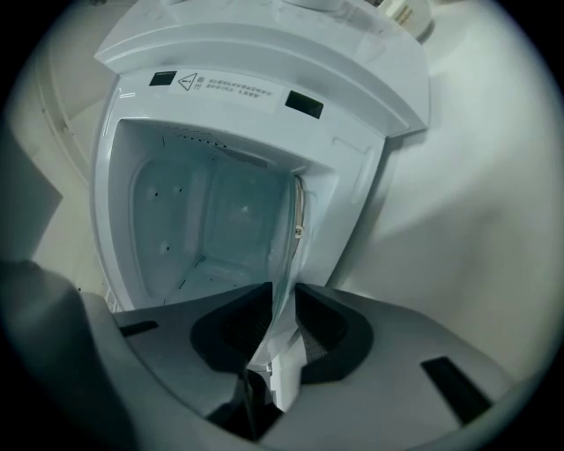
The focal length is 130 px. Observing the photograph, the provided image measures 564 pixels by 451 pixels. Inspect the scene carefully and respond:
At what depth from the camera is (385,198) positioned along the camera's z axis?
0.309 ft

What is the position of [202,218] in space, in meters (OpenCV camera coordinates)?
(-0.209, -0.009, 0.305)

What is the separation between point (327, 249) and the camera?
0.098 metres

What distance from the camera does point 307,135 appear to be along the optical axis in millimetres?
71

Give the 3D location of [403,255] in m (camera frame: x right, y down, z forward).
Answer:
(0.080, 0.023, 0.071)

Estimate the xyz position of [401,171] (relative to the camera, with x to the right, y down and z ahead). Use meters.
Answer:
(0.091, -0.040, 0.082)

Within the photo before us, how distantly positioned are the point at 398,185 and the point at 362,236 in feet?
0.173

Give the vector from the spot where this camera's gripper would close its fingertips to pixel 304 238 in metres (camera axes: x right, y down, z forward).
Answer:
(0.025, -0.037, 0.015)

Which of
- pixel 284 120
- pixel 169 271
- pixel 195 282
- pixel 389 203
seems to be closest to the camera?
pixel 284 120

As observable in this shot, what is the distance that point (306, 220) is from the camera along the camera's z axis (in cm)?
12.5

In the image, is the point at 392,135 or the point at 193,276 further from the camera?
the point at 193,276

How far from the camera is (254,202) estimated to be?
0.324 meters

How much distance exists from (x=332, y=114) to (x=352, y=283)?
13.2cm

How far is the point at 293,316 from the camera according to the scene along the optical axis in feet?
0.403

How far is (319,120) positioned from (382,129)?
4.8 cm

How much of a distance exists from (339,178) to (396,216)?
53 mm

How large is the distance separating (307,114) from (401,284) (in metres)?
0.123

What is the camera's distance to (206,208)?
1.005 feet

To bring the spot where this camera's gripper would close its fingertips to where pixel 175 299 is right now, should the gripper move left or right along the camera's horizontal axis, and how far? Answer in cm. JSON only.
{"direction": "left", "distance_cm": 20.7}

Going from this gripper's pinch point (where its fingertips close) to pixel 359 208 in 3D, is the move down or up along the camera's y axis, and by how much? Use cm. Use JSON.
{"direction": "up", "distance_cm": 6.3}

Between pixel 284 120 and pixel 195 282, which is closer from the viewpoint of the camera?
pixel 284 120

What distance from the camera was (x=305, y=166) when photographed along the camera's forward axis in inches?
3.82

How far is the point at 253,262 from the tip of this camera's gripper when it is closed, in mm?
283

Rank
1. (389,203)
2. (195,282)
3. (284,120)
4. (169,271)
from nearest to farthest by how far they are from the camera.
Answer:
(284,120)
(389,203)
(169,271)
(195,282)

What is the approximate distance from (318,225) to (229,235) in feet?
0.992

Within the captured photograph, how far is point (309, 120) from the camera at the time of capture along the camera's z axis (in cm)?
6.8

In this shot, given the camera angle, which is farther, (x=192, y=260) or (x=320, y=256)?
(x=192, y=260)
